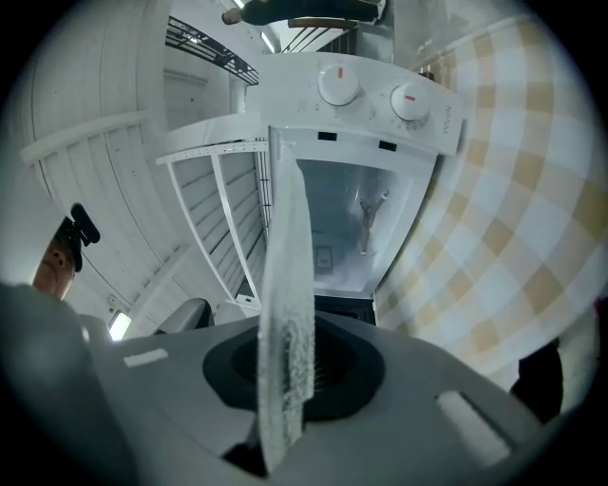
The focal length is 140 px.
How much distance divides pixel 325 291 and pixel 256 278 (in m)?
1.358

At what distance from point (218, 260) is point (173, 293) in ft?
4.267

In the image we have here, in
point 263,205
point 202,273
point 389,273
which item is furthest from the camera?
point 202,273

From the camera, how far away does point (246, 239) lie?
1258 mm

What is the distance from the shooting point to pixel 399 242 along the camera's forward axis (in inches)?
9.30

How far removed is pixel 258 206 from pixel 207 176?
588 mm

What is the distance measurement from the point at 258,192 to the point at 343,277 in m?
1.289

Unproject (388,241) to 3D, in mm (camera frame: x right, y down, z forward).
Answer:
(162, 0, 244)

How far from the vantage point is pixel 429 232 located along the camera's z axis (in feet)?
0.598

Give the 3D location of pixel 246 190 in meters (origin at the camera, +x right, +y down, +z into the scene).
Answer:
(-0.474, -0.440, 1.143)

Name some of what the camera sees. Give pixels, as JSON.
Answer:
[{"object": "glass turntable plate", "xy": [284, 257]}, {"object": "open microwave", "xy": [375, 106]}]

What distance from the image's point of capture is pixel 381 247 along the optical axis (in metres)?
0.270

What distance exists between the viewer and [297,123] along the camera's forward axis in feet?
0.450

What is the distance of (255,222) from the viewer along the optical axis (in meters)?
1.420

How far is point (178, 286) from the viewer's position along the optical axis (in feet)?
6.058

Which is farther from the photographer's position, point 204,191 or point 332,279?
point 204,191

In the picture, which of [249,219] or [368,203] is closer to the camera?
[368,203]

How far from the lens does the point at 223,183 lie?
776 mm
